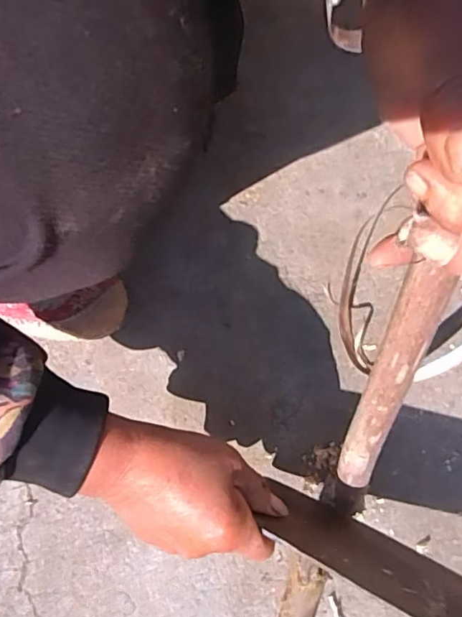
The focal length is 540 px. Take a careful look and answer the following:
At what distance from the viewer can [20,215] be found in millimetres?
137

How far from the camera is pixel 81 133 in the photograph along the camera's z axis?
0.134m

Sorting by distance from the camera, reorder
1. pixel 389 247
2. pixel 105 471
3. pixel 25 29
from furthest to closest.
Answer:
pixel 105 471 → pixel 389 247 → pixel 25 29

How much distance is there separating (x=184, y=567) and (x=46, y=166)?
35.9 centimetres

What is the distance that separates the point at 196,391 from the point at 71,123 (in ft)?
1.136

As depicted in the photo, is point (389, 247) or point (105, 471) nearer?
point (389, 247)

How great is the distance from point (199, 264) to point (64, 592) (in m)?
0.306

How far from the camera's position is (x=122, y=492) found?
0.979ft

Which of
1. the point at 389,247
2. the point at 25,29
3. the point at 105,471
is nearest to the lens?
the point at 25,29

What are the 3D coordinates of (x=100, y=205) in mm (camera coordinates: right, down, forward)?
(-36, -27, 150)

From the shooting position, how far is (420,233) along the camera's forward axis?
20.6cm

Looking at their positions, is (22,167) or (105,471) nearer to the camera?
(22,167)

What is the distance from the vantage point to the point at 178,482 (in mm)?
296

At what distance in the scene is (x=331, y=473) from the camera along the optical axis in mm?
433

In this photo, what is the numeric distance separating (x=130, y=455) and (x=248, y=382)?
193mm

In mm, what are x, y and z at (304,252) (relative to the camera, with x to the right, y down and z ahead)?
(66, -48, 521)

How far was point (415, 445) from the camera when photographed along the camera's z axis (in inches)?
17.83

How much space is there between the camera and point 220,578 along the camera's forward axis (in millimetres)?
399

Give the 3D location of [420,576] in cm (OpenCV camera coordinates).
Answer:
(12.5, 17.8, 34.0)

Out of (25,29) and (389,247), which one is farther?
(389,247)

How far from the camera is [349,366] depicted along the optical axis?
1.549 feet

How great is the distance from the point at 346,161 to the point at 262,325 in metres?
0.189

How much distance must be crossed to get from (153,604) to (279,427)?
0.177 metres
